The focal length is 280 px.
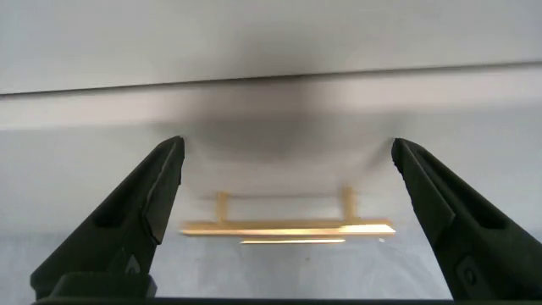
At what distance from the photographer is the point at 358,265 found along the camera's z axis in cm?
57.8

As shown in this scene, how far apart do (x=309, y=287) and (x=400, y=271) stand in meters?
0.189

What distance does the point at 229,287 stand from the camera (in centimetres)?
59.9

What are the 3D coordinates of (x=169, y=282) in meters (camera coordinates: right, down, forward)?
(-0.227, 0.297, 0.621)

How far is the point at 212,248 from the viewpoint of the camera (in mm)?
635

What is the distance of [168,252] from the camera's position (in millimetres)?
641

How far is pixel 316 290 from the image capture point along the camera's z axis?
1.881ft

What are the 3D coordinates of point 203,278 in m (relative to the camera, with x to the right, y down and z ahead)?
(-0.148, 0.284, 0.614)

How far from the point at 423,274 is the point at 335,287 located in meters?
0.179

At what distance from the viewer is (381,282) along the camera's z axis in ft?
1.843

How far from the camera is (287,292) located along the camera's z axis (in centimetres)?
57.3

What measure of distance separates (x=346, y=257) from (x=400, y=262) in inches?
4.23

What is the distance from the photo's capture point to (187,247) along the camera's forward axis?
64.2cm

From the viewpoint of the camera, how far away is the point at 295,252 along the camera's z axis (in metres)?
0.605

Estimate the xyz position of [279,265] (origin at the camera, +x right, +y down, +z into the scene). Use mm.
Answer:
(21, 249, 601)
